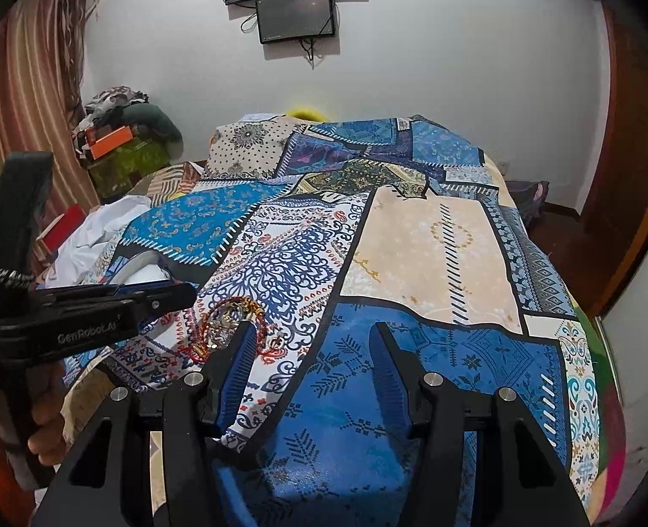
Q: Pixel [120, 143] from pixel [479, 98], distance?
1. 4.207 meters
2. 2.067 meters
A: 2. 2.067 meters
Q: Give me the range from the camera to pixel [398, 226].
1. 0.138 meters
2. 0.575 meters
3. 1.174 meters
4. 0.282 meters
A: 4. 0.282 meters
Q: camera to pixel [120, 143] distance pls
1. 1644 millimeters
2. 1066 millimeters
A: 2. 1066 millimeters
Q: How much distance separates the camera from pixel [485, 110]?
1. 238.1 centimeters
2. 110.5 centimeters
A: 2. 110.5 centimeters
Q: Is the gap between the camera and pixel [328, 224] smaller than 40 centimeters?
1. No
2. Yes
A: 2. Yes
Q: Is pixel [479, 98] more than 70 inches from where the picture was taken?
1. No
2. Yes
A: 1. No
